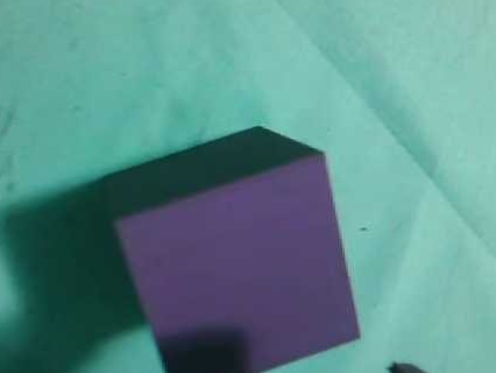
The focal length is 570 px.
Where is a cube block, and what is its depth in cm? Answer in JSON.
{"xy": [239, 268], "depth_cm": 15.7}
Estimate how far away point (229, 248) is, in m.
0.155
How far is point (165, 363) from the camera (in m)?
0.160
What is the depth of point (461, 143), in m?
0.222
